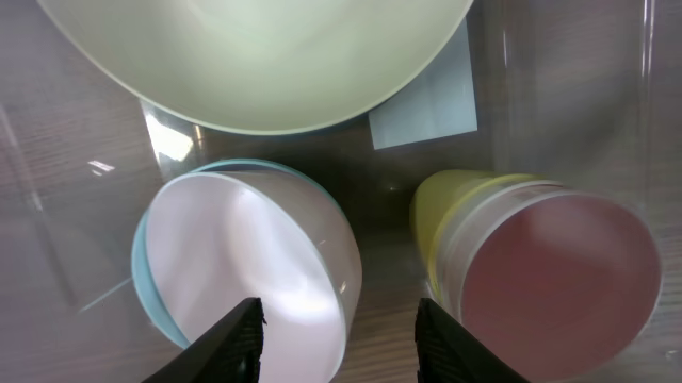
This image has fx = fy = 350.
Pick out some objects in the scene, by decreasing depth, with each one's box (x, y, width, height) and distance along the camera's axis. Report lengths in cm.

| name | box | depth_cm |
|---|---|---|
| white paper | [369, 20, 108, 129] | 23.0 |
| yellow cup | [410, 170, 128, 130] | 18.1 |
| light pink cup | [438, 181, 224, 201] | 12.8 |

